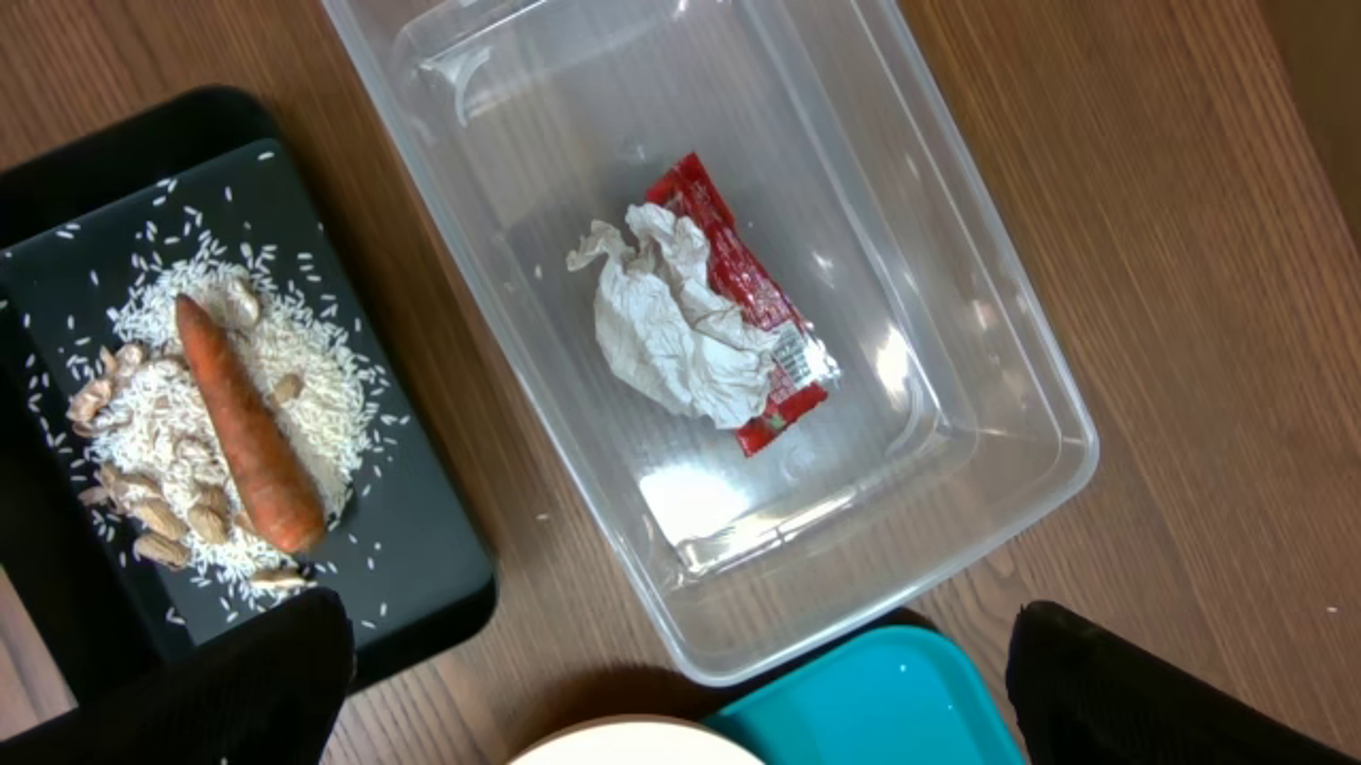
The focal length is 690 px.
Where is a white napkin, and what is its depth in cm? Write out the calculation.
Pixel: (677, 341)
Edges: (600, 222), (745, 424)
Size in pixels = √((745 − 600)² + (424 − 222)²) = 249 px
Actual size ≈ 11.2 cm
Distance from the camera = focal length × actual size ÷ size in pixels = 690 × 11.2 ÷ 249 = 31.0 cm
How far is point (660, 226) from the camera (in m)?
0.302
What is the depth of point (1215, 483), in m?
0.387
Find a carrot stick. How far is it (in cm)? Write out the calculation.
Pixel: (277, 487)
Edges: (179, 296), (306, 549)
Size in pixels = √((306 − 179)² + (549 − 296)²) = 283 px
Actual size ≈ 13.1 cm
Distance from the camera = focal length × actual size ÷ size in pixels = 690 × 13.1 ÷ 283 = 31.9 cm
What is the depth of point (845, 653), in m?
0.366
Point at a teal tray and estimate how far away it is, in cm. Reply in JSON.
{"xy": [885, 702], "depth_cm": 37.1}
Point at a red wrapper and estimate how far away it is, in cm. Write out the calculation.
Pixel: (804, 372)
Edges: (692, 153), (794, 421)
Size in pixels = √((794 − 692)² + (421 − 153)²) = 287 px
Actual size ≈ 12.7 cm
Distance from the camera = focal length × actual size ÷ size in pixels = 690 × 12.7 ÷ 287 = 30.5 cm
